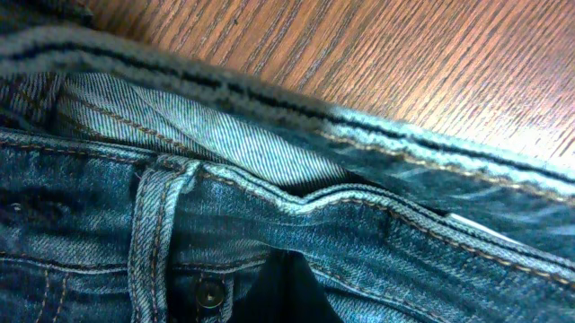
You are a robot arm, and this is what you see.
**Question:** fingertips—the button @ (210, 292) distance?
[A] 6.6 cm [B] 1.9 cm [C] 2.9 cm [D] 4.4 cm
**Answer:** C

